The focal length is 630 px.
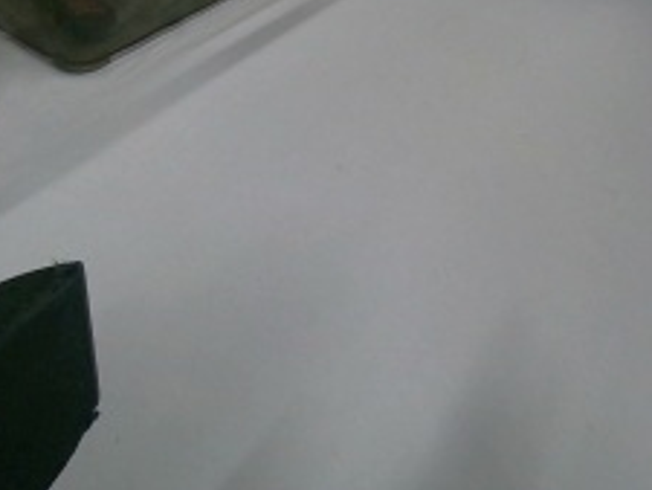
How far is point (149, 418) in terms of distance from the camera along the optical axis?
0.142 m

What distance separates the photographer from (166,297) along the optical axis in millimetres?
164

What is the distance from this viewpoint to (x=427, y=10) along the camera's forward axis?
287 millimetres

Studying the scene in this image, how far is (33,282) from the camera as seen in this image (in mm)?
78

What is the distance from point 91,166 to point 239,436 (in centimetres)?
9.7

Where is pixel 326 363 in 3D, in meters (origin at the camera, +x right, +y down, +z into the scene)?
(0.000, 0.030, 0.157)

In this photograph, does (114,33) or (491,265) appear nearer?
(491,265)

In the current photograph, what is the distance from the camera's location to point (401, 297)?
17.4 centimetres

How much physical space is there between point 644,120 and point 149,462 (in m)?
0.224

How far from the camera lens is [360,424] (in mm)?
148

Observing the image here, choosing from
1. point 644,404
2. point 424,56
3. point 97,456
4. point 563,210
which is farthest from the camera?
point 424,56

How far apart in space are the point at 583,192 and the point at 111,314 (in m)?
0.157

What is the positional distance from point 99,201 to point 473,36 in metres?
0.180

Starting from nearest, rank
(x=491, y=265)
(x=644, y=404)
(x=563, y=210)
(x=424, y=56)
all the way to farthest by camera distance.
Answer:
(x=644, y=404) < (x=491, y=265) < (x=563, y=210) < (x=424, y=56)

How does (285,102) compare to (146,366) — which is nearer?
(146,366)

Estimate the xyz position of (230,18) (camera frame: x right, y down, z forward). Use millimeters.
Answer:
(-39, -92, 256)

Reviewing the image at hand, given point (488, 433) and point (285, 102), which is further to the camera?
point (285, 102)

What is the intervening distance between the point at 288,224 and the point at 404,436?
71mm

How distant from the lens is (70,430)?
8.0 cm

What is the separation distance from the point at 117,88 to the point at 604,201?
6.74 inches

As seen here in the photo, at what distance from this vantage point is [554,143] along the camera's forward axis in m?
0.231

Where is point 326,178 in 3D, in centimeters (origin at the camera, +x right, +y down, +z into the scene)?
(0.0, -2.1, 20.1)

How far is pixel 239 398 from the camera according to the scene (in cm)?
14.8
